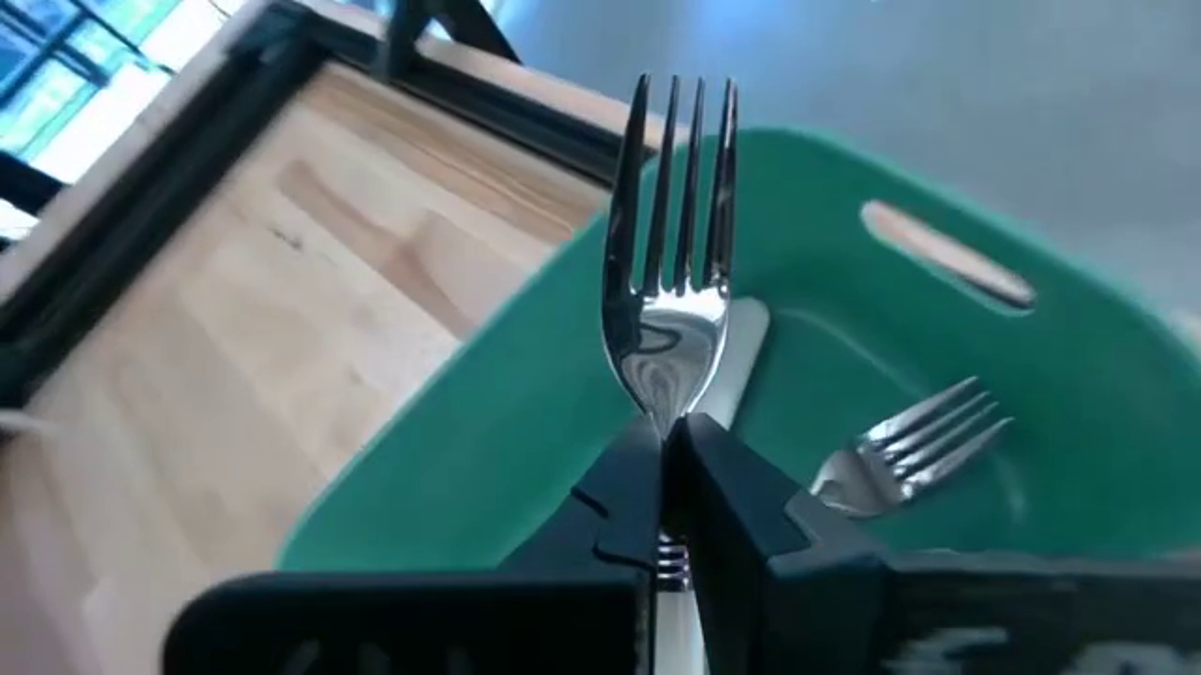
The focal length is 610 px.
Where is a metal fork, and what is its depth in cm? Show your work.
Position in the image: (914, 449)
Edges: (891, 418), (929, 487)
Span in the image = √((929 − 891)² + (487 − 418)²) = 79 px
Physical span ≈ 2.2 cm
Depth = focal length × physical span ÷ span in the image = 610 × 2.2 ÷ 79 = 17.0 cm
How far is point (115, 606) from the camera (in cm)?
29.4
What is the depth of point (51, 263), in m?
0.42
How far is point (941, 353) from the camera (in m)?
0.19
